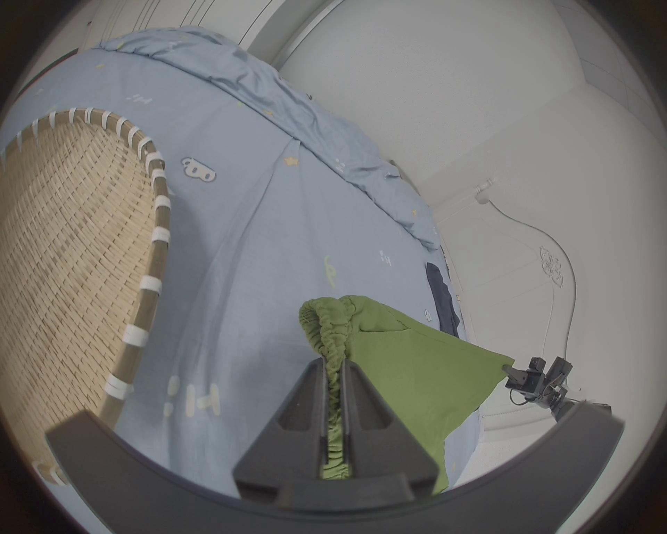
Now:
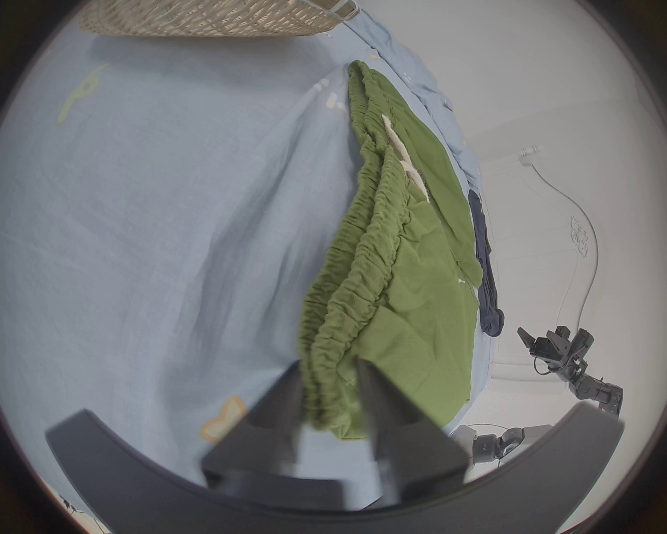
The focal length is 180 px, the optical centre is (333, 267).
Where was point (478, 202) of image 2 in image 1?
[437, 273]
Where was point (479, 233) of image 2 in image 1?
[443, 309]
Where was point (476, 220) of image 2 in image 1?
[438, 298]
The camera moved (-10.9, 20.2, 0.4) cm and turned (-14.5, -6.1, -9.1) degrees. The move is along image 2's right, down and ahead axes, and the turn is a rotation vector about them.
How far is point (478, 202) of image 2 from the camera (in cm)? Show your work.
Match in image 1: (437, 273)
Lens distortion: too large to triangulate
Estimated depth ≈ 57.4 cm
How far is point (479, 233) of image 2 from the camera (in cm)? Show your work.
Match in image 1: (443, 309)
Lens distortion: too large to triangulate
Estimated depth ≈ 54.9 cm
